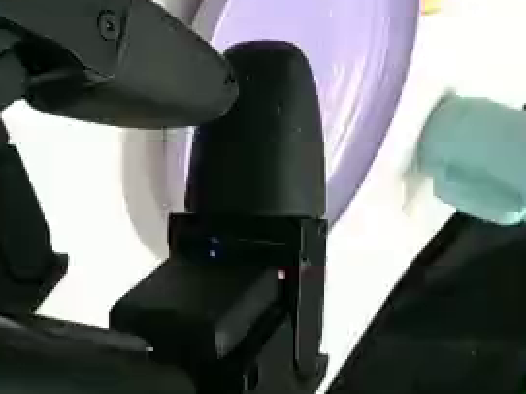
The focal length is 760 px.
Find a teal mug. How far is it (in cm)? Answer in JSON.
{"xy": [499, 164], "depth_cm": 52.8}
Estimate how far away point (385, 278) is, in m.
0.616
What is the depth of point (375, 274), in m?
0.597
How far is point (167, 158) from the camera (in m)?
0.315
